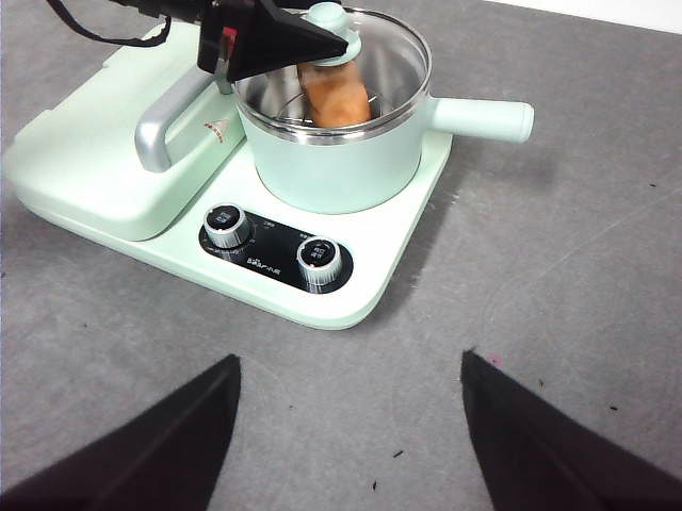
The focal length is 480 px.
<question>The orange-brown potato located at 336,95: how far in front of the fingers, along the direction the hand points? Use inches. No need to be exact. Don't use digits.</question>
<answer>Twelve inches</answer>
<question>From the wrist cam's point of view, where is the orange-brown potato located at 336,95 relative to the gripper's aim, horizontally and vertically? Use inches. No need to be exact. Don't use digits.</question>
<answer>Zero inches left and two inches up</answer>
